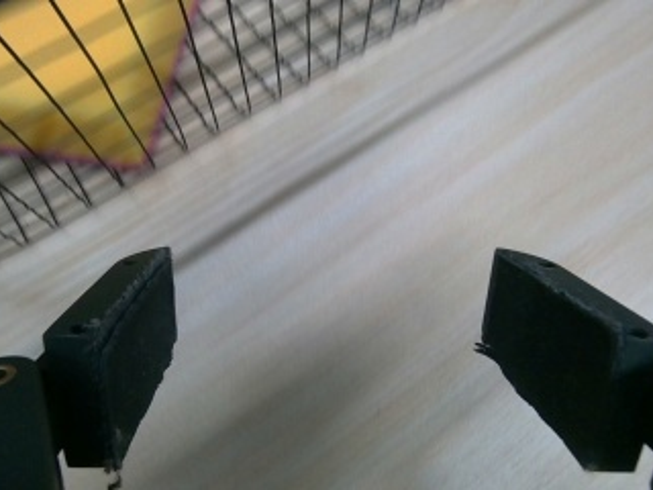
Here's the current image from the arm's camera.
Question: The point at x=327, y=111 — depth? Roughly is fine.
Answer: Maybe 169 millimetres.

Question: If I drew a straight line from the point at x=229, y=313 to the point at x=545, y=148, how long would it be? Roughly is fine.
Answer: Somewhere around 127 millimetres.

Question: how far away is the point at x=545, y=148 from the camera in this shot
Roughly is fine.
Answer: 167 millimetres.

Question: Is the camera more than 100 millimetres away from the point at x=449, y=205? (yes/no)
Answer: Yes

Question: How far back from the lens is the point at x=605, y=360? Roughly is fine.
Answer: That's 69 millimetres.

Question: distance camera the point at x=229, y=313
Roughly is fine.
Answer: Around 143 millimetres.

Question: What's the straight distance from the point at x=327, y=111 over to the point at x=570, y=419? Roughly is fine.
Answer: About 129 millimetres.

